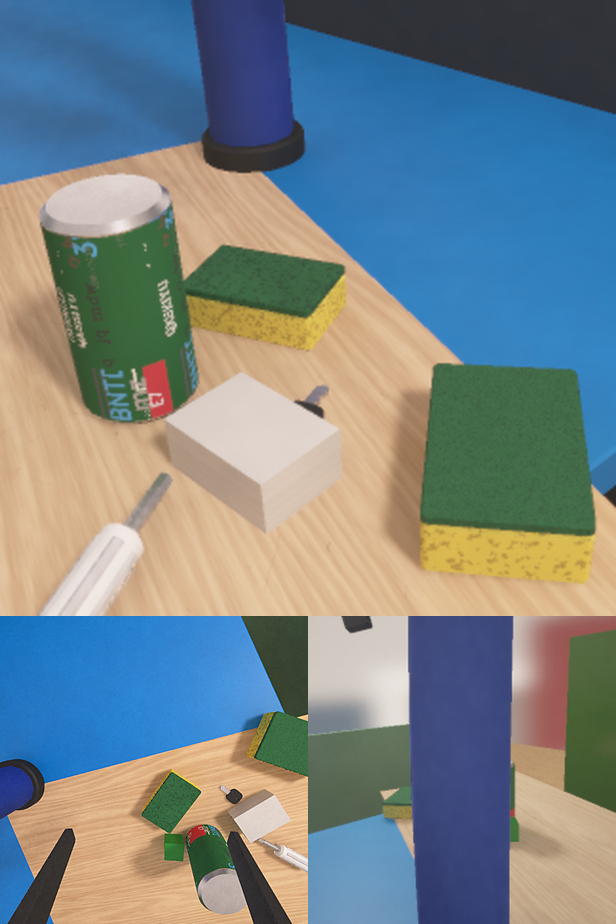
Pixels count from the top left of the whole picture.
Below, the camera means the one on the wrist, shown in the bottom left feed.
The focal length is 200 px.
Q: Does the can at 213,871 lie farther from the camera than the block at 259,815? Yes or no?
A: no
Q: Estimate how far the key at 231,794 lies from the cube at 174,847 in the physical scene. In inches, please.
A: ~5.2 inches
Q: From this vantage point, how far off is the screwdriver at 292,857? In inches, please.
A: ~13.5 inches
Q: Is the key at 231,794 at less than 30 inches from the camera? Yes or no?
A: yes
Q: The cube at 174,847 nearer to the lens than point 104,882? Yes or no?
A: yes
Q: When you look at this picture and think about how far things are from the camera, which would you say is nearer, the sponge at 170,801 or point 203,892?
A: point 203,892
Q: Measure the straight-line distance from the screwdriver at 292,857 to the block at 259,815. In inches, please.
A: ~4.1 inches
